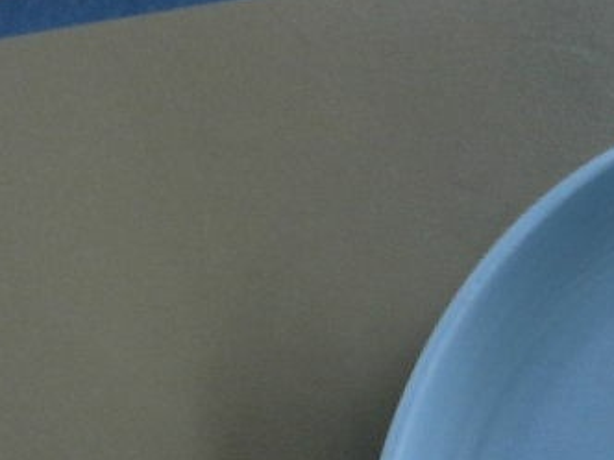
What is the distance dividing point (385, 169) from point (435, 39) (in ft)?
0.111

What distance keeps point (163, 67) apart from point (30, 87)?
29 mm

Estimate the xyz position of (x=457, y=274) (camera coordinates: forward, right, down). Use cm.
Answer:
(18.8, 3.3, 1.0)

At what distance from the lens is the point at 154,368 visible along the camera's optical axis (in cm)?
17.6

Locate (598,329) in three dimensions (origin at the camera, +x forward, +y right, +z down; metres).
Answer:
(0.178, 0.060, 0.021)

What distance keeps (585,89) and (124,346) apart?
12.0 centimetres

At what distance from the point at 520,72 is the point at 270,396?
0.094m

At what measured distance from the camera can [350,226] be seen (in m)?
0.187

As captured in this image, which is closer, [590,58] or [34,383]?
[34,383]

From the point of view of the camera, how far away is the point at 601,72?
0.666 feet

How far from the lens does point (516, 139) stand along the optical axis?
0.646 feet

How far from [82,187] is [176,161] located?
2.0 cm

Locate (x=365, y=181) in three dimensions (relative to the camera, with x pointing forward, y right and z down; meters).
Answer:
(0.190, 0.013, -0.011)

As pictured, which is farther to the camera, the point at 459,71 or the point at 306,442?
the point at 459,71

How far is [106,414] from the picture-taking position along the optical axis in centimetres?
17.3

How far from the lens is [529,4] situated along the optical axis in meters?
0.204

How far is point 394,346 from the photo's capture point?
183 mm

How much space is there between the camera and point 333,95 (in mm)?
193

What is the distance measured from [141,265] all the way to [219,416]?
0.035 m

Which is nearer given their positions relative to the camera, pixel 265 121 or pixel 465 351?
pixel 465 351

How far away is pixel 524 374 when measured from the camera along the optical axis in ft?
0.570
